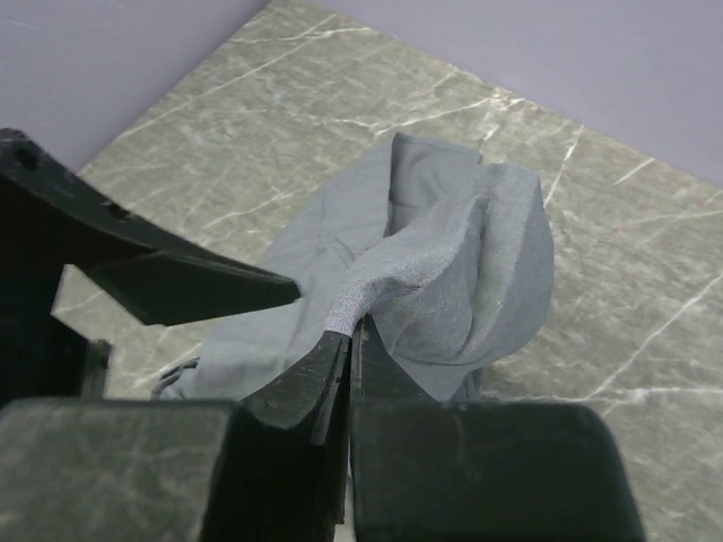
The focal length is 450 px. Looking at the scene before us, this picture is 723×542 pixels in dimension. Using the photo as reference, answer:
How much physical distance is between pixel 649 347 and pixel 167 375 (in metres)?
0.509

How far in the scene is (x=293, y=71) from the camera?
659 millimetres

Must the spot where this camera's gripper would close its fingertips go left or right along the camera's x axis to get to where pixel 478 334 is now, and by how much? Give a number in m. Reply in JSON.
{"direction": "right", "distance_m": 0.049}

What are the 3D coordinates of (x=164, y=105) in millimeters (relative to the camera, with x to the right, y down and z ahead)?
(-309, -245, 661)

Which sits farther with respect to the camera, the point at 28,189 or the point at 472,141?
the point at 472,141

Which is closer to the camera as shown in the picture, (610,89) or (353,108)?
(610,89)

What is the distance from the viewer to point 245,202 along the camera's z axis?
57.3 cm

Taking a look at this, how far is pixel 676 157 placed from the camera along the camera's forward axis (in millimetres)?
517

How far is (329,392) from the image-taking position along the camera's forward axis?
83 mm

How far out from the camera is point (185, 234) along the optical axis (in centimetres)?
56.4

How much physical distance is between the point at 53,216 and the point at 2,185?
0.016 metres

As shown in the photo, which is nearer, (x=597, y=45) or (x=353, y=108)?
(x=597, y=45)

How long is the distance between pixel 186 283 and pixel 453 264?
112 mm

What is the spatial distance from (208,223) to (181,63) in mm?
297

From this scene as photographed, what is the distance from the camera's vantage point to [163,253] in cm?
17.3

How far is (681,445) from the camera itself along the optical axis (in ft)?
1.351

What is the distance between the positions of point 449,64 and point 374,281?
22.97 inches

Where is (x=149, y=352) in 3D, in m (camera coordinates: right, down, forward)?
(-0.252, 0.096, 0.505)

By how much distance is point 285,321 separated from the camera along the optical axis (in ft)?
1.449

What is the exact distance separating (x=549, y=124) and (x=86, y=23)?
1.980 feet

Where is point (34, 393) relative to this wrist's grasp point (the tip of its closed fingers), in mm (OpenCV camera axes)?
(-120, 28, 14)

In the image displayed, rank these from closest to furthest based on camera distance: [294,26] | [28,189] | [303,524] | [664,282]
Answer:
[303,524] < [28,189] < [664,282] < [294,26]

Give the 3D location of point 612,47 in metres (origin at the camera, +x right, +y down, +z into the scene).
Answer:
(0.258, -0.235, 0.467)

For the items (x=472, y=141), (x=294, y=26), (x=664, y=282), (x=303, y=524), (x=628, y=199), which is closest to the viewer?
(x=303, y=524)

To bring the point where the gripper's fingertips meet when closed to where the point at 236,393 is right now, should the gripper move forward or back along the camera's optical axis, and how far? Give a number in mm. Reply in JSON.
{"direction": "forward", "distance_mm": 244}

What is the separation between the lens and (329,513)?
7.3cm

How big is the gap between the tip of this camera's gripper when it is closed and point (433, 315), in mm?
30
